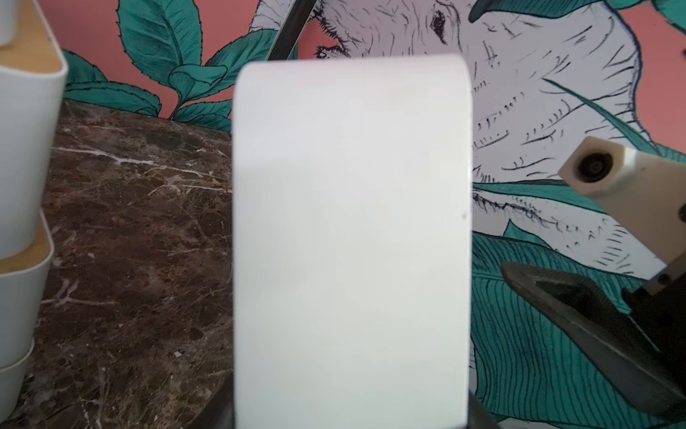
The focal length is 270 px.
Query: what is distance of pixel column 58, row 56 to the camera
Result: ~10.4 centimeters
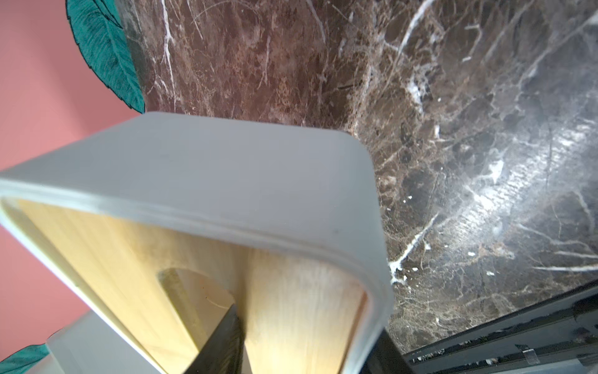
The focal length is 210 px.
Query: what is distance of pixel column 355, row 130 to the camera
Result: ~22.9 centimeters
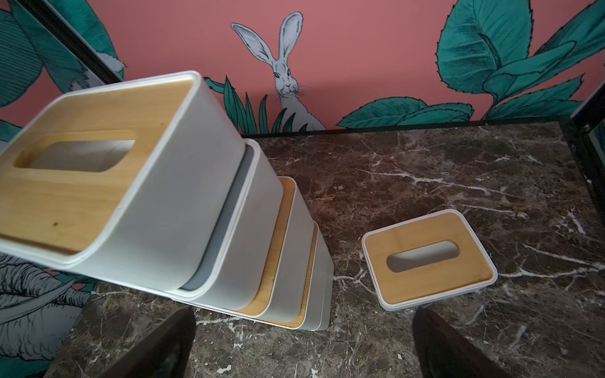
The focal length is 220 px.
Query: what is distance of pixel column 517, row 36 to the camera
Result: ~40.2 centimeters
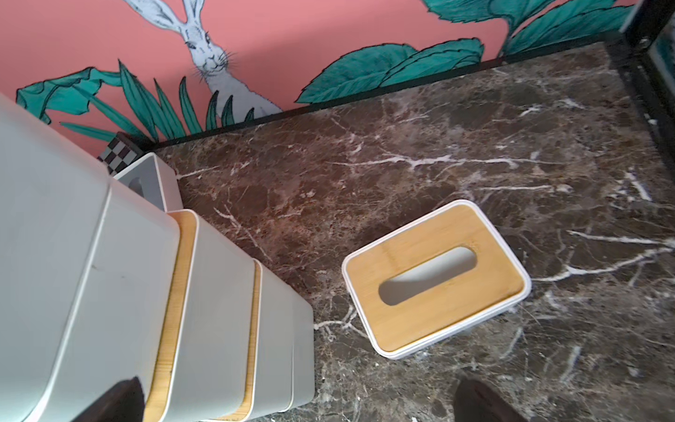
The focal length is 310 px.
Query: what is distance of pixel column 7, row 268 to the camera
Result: ~10.4 centimeters
